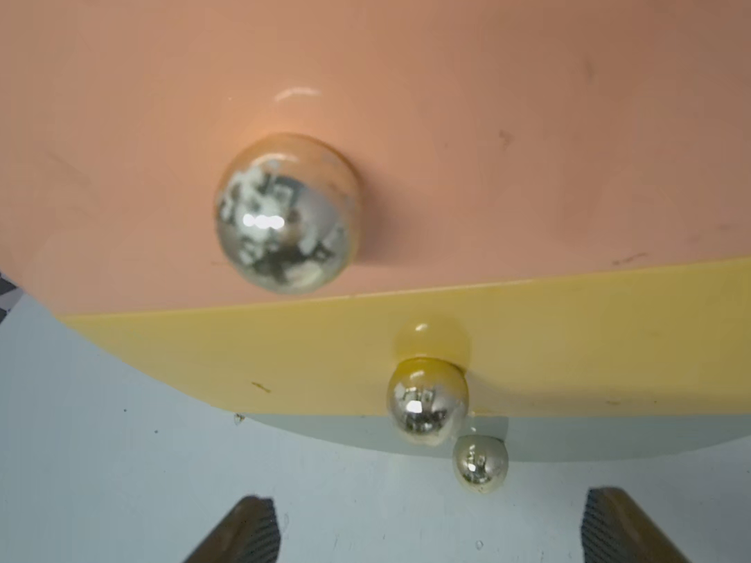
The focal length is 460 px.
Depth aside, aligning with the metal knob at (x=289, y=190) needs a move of 0.7 in left and 2.6 in up.
